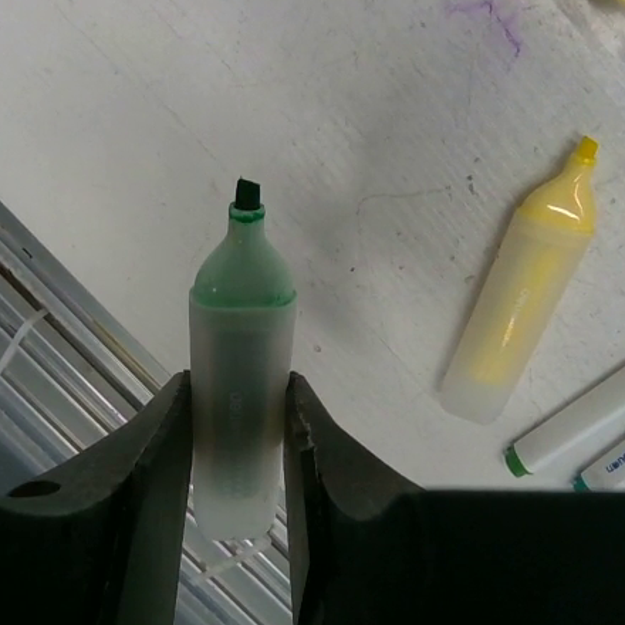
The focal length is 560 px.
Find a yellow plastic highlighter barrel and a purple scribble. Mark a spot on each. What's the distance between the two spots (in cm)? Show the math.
Yellow plastic highlighter barrel: pixel (550, 232), depth ~ 17.0 cm
Purple scribble: pixel (486, 4), depth ~ 16.1 cm
Difference across the image ~ 6.9 cm
Depth difference = 17.0 - 16.1 = 0.9 cm
Total distance = sqrt(difference across the image**2 + depth difference**2) = sqrt(6.9**2 + 0.9**2) = 7.0 cm
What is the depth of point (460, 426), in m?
0.22
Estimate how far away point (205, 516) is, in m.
0.14
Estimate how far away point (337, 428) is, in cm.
10.5
